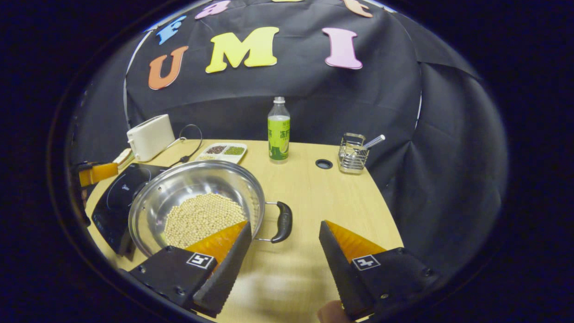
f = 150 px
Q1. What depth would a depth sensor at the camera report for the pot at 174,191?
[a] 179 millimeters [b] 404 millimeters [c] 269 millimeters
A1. c

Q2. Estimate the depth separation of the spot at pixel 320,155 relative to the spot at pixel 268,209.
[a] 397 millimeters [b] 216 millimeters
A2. b

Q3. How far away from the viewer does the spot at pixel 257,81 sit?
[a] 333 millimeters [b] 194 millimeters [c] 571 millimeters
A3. c

